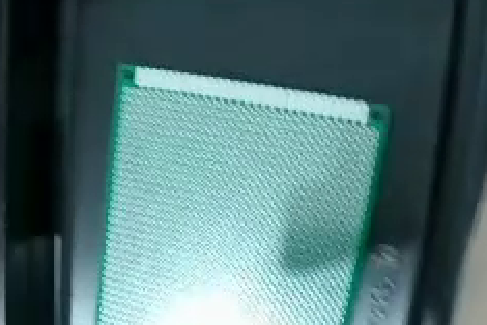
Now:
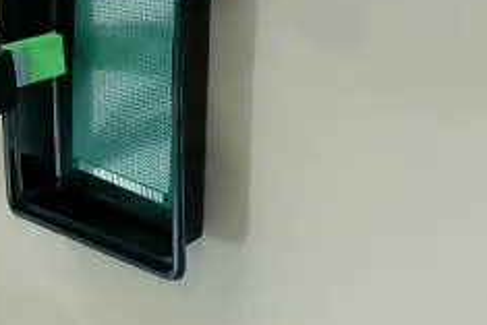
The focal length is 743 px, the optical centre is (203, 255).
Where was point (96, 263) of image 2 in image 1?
out of view
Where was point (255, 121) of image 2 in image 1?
out of view
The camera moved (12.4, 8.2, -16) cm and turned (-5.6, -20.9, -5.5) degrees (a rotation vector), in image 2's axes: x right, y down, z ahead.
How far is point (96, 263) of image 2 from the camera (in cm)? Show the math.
Same point in image 1: out of view, so can't triangulate
Estimated depth ≈ 42.8 cm
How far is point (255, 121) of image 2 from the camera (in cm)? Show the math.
Same point in image 1: out of view, so can't triangulate
Estimated depth ≈ 31.9 cm
